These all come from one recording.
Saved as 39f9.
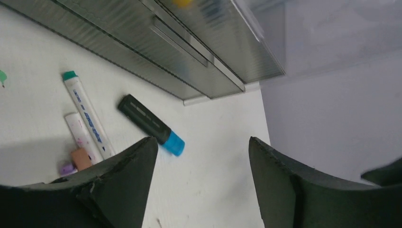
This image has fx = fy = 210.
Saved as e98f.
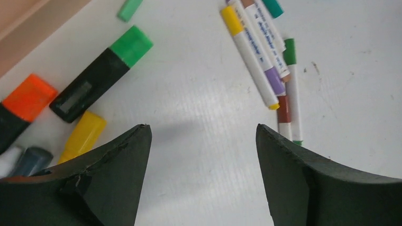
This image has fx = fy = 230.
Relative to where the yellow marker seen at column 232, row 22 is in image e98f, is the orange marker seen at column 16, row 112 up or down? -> down
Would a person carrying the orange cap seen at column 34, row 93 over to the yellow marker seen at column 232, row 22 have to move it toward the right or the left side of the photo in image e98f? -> right
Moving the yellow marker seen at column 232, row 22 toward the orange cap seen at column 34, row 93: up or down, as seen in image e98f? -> down
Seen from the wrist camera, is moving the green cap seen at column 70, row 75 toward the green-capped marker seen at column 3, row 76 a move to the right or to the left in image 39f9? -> left
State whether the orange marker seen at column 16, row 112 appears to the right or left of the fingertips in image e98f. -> left
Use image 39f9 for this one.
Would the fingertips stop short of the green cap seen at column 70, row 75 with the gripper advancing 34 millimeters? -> yep
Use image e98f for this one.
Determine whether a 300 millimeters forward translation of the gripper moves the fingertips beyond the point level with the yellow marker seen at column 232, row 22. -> yep
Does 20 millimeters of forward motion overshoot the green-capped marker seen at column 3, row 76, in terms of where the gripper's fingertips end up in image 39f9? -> nope
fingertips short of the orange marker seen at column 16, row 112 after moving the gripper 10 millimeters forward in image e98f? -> yep
